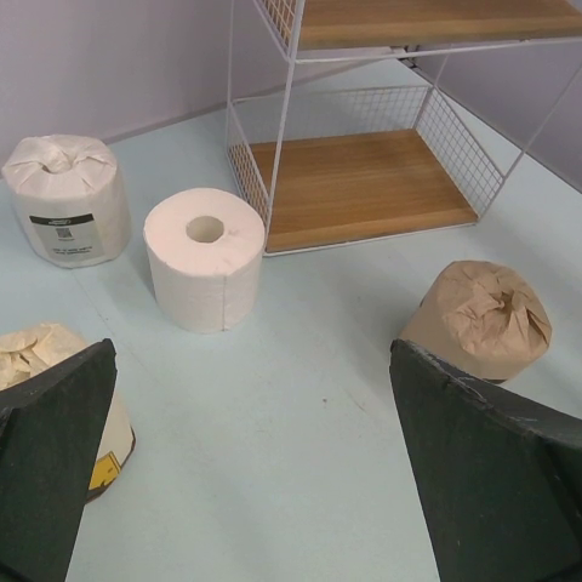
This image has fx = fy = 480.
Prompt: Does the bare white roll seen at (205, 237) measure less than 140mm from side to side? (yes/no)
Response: yes

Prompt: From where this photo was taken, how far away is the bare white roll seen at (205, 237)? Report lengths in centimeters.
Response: Somewhere near 46.8cm.

